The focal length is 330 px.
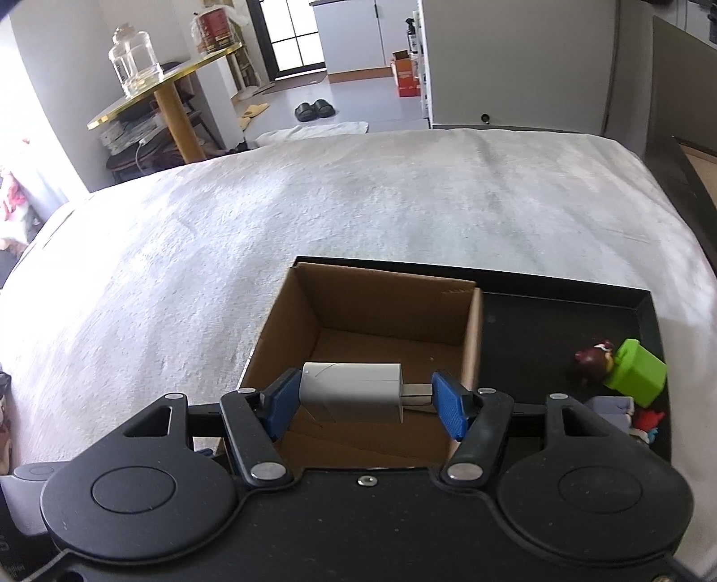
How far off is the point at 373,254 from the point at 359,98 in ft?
6.773

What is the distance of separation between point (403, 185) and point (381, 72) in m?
2.367

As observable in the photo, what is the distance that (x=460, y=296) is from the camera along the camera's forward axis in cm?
25.3

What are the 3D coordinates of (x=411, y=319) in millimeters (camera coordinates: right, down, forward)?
(39, 23, 294)

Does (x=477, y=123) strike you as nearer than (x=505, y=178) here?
No

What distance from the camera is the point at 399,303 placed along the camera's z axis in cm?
28.0

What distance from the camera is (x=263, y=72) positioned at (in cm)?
263.7

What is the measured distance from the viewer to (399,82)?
1846 mm

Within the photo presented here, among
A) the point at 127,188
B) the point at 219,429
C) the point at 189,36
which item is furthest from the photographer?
the point at 189,36

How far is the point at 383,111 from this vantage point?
1.809 metres

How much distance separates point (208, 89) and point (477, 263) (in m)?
1.721

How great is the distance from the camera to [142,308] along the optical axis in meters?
0.429

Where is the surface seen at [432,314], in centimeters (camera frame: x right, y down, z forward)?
(5.5, 1.8, 28.0)

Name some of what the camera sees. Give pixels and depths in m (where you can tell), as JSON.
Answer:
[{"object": "red tin", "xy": [218, 28], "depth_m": 0.706}, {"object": "glass jar", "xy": [134, 61]}, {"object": "round gold-topped side table", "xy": [170, 85]}, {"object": "fuzzy white blanket", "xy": [358, 215], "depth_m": 0.482}, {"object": "white charger", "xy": [352, 388], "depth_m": 0.126}, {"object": "tray", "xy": [559, 323], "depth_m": 0.309}]

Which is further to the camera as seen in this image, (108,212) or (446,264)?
(108,212)

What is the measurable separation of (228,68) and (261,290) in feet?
9.825

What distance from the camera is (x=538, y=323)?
0.313 metres

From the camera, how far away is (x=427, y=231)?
1.433 ft
